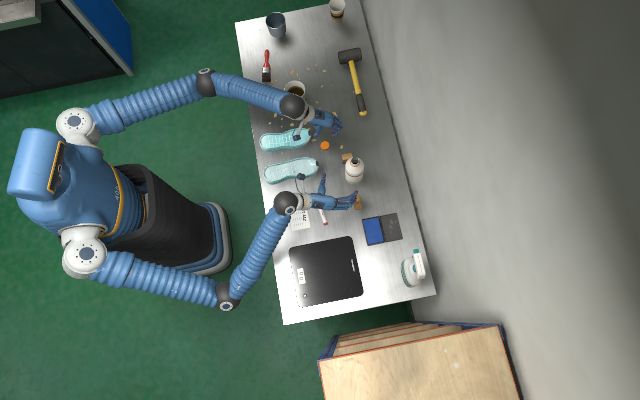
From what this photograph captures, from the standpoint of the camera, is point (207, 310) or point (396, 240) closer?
point (396, 240)

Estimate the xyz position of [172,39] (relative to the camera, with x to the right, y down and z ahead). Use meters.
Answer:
(-1.065, -1.159, 3.080)

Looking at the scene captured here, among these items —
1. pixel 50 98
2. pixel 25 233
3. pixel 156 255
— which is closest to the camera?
pixel 156 255

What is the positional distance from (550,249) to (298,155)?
1213mm

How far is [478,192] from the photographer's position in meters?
1.032

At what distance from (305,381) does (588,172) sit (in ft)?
7.076

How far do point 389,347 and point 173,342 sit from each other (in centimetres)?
186.6

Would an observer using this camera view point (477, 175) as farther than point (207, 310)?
No

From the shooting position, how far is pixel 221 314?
2542 millimetres

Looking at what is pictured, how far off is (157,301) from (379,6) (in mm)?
2050

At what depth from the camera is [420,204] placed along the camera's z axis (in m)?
1.669

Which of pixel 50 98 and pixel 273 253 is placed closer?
pixel 273 253

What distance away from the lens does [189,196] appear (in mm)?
2752

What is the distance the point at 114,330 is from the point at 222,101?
1604 millimetres

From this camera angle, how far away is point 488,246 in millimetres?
1038

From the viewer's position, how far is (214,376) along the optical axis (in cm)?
245.2

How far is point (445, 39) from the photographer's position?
1.046 meters

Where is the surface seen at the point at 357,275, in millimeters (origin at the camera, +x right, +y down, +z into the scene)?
(145, 293, 1653)

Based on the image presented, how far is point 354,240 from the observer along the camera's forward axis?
1.708 meters

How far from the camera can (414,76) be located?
138.8 centimetres

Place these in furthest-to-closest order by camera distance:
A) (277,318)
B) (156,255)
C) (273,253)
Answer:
(277,318) > (156,255) > (273,253)

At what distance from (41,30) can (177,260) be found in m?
1.576

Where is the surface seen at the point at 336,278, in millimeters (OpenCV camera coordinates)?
(64, 304, 1654)
